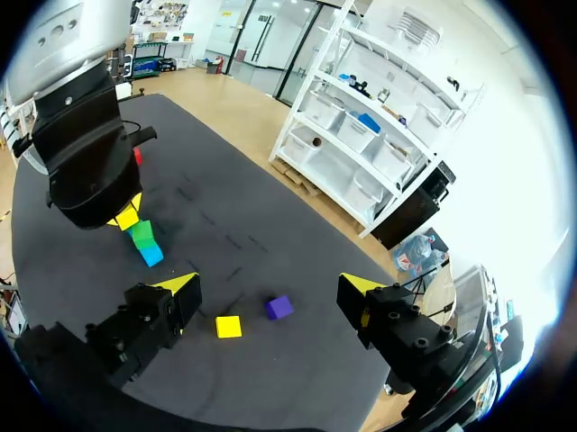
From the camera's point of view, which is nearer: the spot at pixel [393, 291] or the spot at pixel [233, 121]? spot at pixel [393, 291]
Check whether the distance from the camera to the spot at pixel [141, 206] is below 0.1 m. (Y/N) N
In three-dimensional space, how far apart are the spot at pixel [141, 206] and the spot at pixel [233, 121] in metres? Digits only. 1.960
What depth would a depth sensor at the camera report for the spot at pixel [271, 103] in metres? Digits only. 2.752
